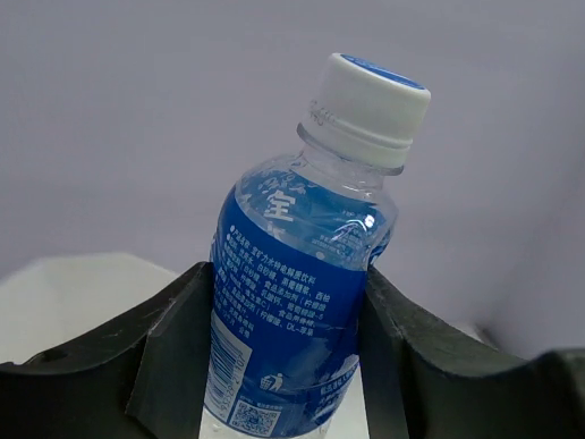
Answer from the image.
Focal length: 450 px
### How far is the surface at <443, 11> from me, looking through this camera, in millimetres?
approximately 618 millimetres

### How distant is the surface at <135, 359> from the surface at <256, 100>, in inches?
approximately 23.1 inches

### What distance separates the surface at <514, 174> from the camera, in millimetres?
approximately 810 millimetres

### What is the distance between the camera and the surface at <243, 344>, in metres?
approximately 0.129 metres

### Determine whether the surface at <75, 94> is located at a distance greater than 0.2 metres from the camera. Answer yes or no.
yes

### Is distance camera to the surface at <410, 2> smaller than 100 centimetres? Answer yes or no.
yes

